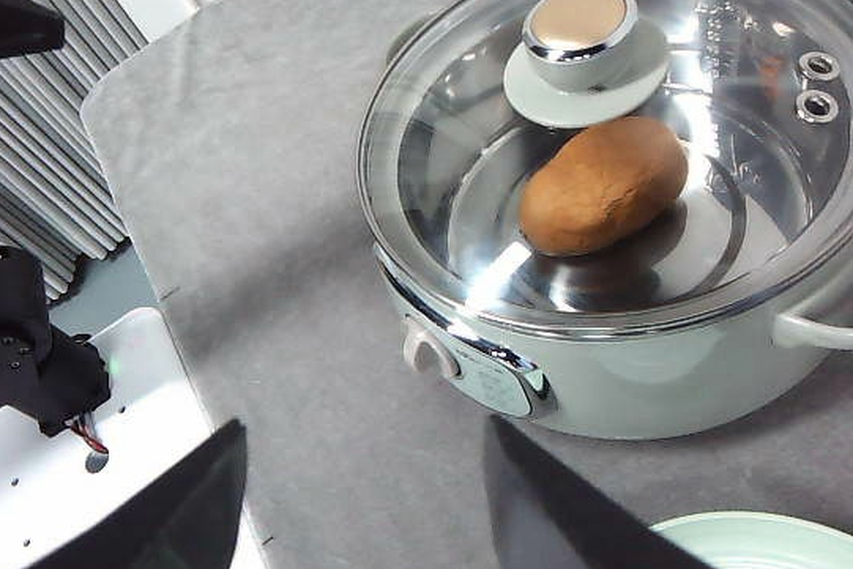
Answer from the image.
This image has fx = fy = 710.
Q: Does nudging the lid near (752, 95) on its left side, as the camera sees it, move it farther or closer, relative to the potato near (620, 171)?
(A) closer (B) farther
A: (B)
Q: The gripper is over the potato near (620, 171) and must go to the lid near (752, 95). Which way across the image should it move, right or left?
(A) right (B) left
A: (A)
